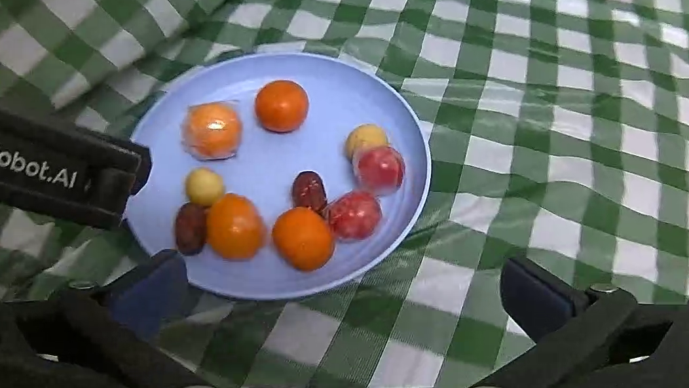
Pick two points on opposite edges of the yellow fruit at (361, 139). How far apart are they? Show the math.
Physical span ≈ 2.8 cm
Endpoints: (344, 146), (383, 131)
Apparent span = √((383 - 344)² + (146 - 131)²) = 42 px
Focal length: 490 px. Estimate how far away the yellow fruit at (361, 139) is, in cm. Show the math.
Depth = focal length × physical span / apparent span = 490 × 2.8 / 42 = 32.7 cm
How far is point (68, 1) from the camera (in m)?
0.313
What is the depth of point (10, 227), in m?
0.246
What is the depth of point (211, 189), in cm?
29.3
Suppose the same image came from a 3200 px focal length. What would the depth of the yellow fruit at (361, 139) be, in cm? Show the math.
Depth = focal length × physical span / apparent span = 3200 × 2.8 / 42 = 213.3 cm
